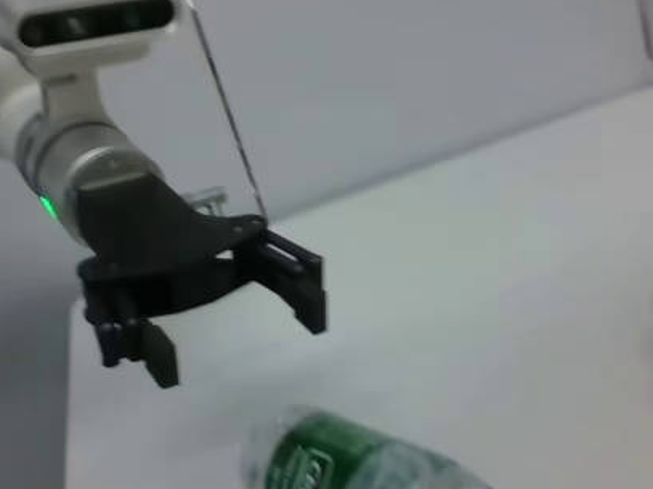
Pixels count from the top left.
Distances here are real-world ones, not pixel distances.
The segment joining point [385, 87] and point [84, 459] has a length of 46 centimeters.
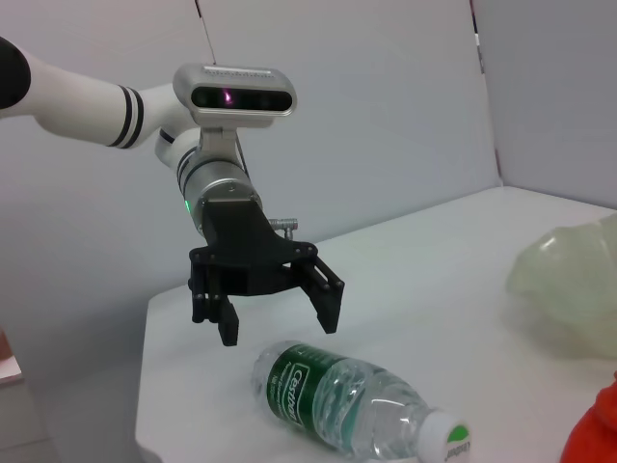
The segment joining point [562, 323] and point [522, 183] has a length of 48 centimeters.
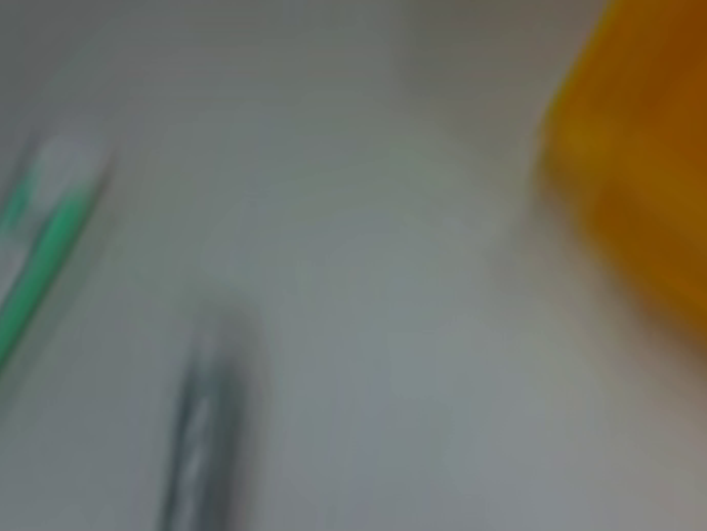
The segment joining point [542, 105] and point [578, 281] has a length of 4 centimeters.
